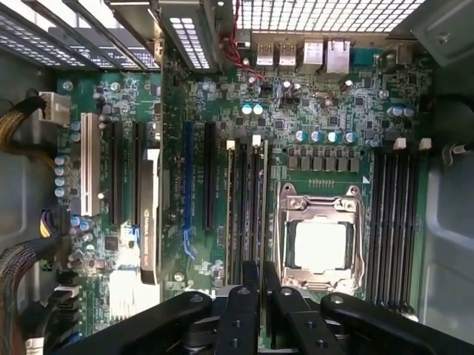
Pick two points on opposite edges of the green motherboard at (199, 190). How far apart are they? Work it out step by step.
Physical size ≈ 31.9 cm
Opposite edges: (61, 202), (427, 171)
Size in pixels = √((427 - 61)² + (202 - 171)²) = 367 px
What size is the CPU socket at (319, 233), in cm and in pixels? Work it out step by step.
Physical size ≈ 8.2 cm
Opposite edges: (317, 289), (321, 196)
Size in pixels = √((321 - 317)² + (289 - 196)²) = 93 px
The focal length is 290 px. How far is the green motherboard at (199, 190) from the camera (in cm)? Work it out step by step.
Depth = focal length · physical size / size in pixels = 290 · 31.9 / 367 = 25.2 cm
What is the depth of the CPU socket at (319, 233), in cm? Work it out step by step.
Depth = focal length · physical size / size in pixels = 290 · 8.2 / 93 = 25.6 cm
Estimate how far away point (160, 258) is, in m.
0.186
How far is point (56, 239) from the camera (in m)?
0.208
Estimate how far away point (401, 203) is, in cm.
24.4
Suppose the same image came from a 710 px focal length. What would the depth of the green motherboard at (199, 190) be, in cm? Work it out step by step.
Depth = focal length · physical size / size in pixels = 710 · 31.9 / 367 = 61.7 cm
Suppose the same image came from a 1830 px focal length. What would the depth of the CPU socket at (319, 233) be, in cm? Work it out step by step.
Depth = focal length · physical size / size in pixels = 1830 · 8.2 / 93 = 161.4 cm
